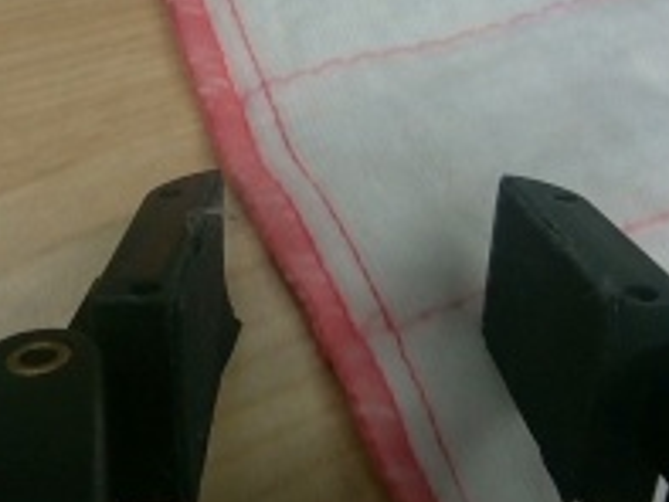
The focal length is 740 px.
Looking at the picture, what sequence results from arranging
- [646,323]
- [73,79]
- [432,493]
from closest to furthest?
[646,323], [432,493], [73,79]

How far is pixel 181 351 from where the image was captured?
0.238ft

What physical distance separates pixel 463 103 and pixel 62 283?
0.244 feet

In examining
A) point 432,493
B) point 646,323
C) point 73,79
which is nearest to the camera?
point 646,323

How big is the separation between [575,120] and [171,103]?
71 millimetres

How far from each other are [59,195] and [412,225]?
0.057m

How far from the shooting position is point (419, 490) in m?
0.102

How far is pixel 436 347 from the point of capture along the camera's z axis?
0.363ft

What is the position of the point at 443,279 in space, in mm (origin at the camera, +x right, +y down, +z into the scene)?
(17, 4, 116)

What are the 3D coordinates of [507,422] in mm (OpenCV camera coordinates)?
(24, 24, 107)

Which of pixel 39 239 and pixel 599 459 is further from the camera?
pixel 39 239

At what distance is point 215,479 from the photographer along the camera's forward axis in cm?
9.9

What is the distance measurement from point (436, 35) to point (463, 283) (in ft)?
0.165

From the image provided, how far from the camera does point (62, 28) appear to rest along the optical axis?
0.130 meters

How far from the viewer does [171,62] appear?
5.08 inches

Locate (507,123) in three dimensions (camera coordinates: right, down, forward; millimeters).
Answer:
(30, -22, 130)

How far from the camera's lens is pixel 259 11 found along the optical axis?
13.6cm

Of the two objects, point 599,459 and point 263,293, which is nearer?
point 599,459

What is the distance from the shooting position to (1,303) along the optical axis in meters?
0.107

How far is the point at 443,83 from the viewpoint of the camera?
0.435ft

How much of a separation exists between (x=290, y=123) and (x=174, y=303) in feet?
0.203

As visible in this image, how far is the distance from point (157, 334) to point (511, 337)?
0.042m

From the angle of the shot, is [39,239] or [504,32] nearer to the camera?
[39,239]
